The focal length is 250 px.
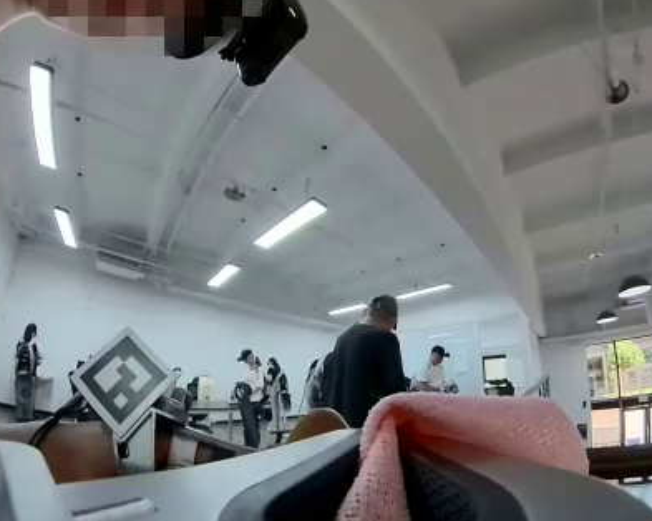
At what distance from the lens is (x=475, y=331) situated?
5018 mm

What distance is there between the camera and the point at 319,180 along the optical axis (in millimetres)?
3746

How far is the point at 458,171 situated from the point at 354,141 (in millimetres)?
2200

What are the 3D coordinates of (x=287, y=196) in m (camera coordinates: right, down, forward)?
(-0.618, -1.022, 4.112)

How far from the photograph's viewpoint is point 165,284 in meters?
5.462

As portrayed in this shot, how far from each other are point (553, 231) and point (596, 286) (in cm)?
350.3

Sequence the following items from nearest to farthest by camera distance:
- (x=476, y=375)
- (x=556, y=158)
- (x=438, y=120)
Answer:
(x=438, y=120), (x=556, y=158), (x=476, y=375)

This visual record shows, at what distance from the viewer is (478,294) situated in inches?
211.98

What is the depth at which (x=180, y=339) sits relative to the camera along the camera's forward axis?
5.381 m

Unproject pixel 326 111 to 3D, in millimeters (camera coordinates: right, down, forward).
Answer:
(-46, -1667, 2730)

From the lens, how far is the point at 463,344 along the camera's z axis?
504.5 cm

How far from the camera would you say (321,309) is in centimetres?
736.4

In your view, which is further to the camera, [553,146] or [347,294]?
[347,294]

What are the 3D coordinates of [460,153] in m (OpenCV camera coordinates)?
(0.640, -0.558, 1.120)

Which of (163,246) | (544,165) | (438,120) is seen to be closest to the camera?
(438,120)

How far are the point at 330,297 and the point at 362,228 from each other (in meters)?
3.295

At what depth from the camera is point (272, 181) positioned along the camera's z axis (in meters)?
3.824

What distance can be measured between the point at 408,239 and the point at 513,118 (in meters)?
2.968

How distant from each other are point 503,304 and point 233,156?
19.769 ft

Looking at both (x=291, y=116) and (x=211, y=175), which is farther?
(x=211, y=175)

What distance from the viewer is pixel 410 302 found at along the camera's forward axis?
21.078 feet

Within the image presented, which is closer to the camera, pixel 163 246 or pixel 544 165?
pixel 544 165

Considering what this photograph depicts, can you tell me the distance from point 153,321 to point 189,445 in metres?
6.430
